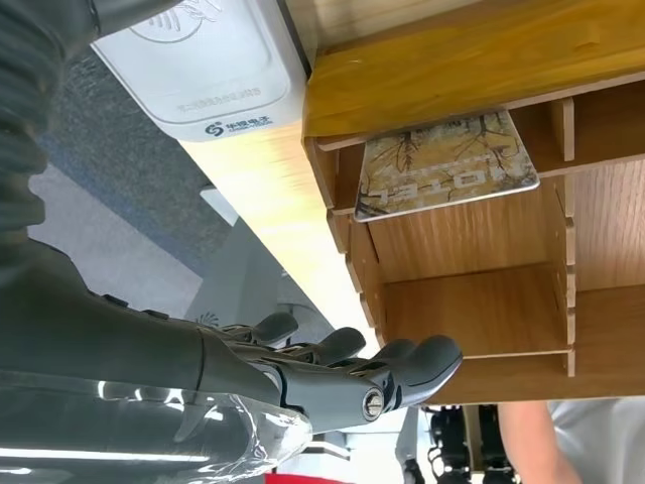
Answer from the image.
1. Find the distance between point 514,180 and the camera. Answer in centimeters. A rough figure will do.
roughly 12 cm
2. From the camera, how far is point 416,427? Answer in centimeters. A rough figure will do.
roughly 339 cm
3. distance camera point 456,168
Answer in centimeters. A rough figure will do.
roughly 13 cm
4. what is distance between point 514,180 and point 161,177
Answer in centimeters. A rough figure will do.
roughly 150 cm
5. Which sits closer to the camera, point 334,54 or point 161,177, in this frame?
point 334,54
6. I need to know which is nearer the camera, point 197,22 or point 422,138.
point 422,138
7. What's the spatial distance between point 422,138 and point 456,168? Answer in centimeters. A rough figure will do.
roughly 3 cm
